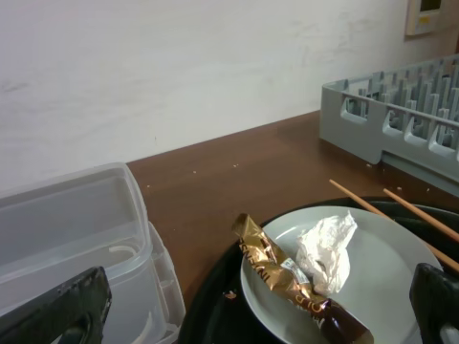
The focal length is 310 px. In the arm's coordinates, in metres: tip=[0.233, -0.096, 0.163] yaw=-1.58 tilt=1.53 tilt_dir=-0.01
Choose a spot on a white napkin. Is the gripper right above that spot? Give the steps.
White napkin: pixel (322, 257)
Going straight down, the gripper lands: below the image
Gap right in the image ≈ 0.046 m
Gap up in the image ≈ 0.150 m
Image right, in the arm's axes = (cos(yaw), sin(yaw)) = (cos(-1.58), sin(-1.58)) = (-0.009, -1.000)
Image up, in the arm's axes = (-sin(yaw), cos(yaw)) = (1.000, -0.009)
Move = gap right × image right + gap up × image up = 0.046 × (-0.009, -1.000) + 0.150 × (1.000, -0.009) = (0.150, -0.047) m
New position = tip + move = (0.233, -0.096) + (0.150, -0.047) = (0.383, -0.143) m
Distance to move = √(0.150² + (-0.047)²) = 0.157 m
Lined up (within 0.02 m)? 0.157 ≥ 0.02, so no
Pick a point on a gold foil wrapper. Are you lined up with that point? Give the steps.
Gold foil wrapper: pixel (343, 330)
Going straight down, the gripper lands: below the image
Gap right in the image ≈ 0.049 m
Gap up in the image ≈ 0.076 m
Image right, in the arm's axes = (cos(yaw), sin(yaw)) = (cos(-1.58), sin(-1.58)) = (-0.009, -1.000)
Image up, in the arm's axes = (-sin(yaw), cos(yaw)) = (1.000, -0.009)
Move = gap right × image right + gap up × image up = 0.049 × (-0.009, -1.000) + 0.076 × (1.000, -0.009) = (0.076, -0.050) m
New position = tip + move = (0.233, -0.096) + (0.076, -0.050) = (0.309, -0.146) m
Distance to move = √(0.076² + (-0.050)²) = 0.091 m
Lined up (within 0.02 m)? 0.091 ≥ 0.02, so no
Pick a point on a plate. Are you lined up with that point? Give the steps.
Plate: pixel (386, 249)
Going straight down, the gripper lands: below the image
Gap right in the image ≈ 0.122 m
Gap up in the image ≈ 0.190 m
Image right, in the arm's axes = (cos(yaw), sin(yaw)) = (cos(-1.58), sin(-1.58)) = (-0.009, -1.000)
Image up, in the arm's axes = (-sin(yaw), cos(yaw)) = (1.000, -0.009)
Move = gap right × image right + gap up × image up = 0.122 × (-0.009, -1.000) + 0.190 × (1.000, -0.009) = (0.189, -0.124) m
New position = tip + move = (0.233, -0.096) + (0.189, -0.124) = (0.422, -0.220) m
Distance to move = √(0.189² + (-0.124)²) = 0.226 m
Lined up (within 0.02 m)? 0.226 ≥ 0.02, so no
